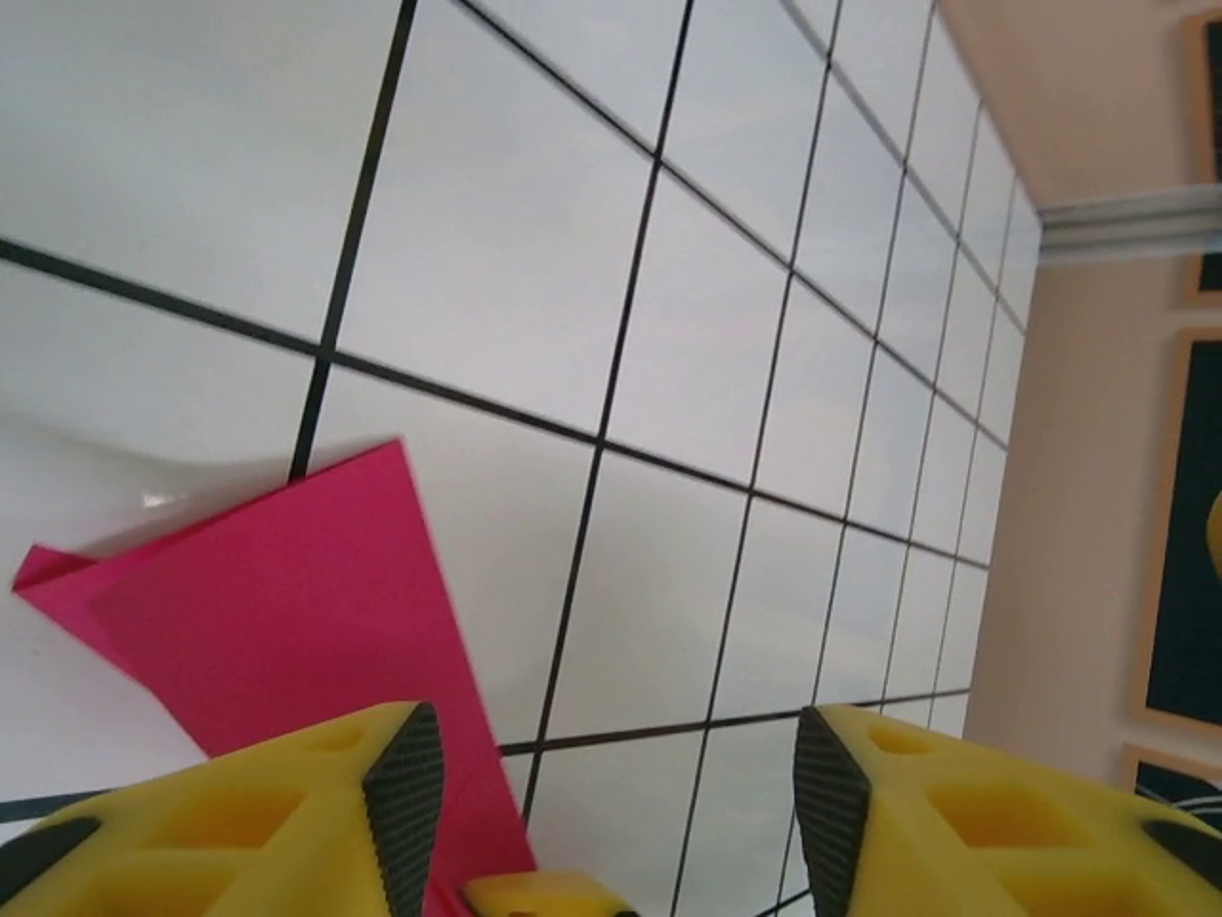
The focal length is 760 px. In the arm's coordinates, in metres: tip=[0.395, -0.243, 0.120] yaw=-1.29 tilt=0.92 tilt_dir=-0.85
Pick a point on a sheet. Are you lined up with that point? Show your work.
Sheet: pixel (268, 593)
Spot straight below the gripper: (230, 581)
Error right in the image ≈ 0.008 m
Error up in the image ≈ -0.004 m
Image right, in the arm's axes = (cos(yaw), sin(yaw)) = (cos(-1.29), sin(-1.29)) = (0.277, -0.961)
Image up, in the arm's axes = (-sin(yaw), cos(yaw)) = (0.961, 0.277)
Move = error right · image right + error up · image up = 0.008 · (0.277, -0.961) + (-0.004) · (0.961, 0.277) = (-0.002, -0.009) m
Goal = tip + move = (0.395, -0.243) + (-0.002, -0.009) = (0.393, -0.252) m
Length of the move = √((-0.002)² + (-0.009)²) = 0.009 m
Lined up (within 0.02 m)? 0.009 < 0.02, so yes
